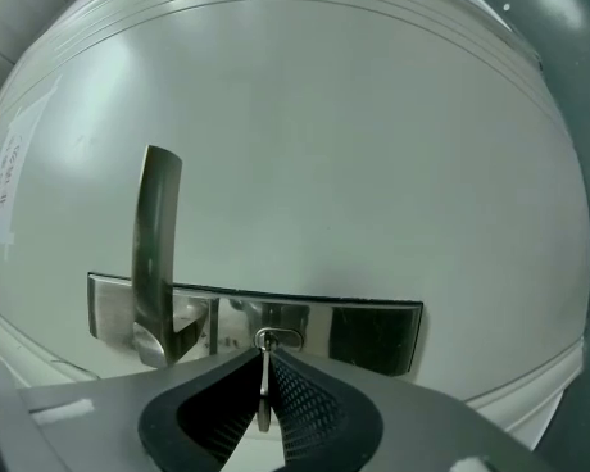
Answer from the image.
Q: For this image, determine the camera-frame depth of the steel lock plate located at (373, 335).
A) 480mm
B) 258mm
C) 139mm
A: C
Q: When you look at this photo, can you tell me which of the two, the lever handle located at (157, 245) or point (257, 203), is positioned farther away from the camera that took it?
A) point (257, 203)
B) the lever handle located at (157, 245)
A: A
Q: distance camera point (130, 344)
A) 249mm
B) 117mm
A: B
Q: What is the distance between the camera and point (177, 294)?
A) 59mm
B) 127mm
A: B
